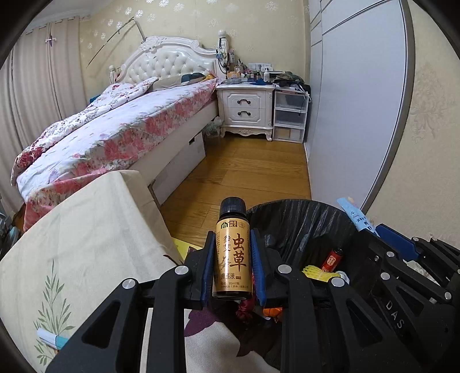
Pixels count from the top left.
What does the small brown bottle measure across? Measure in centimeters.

2.0 centimeters

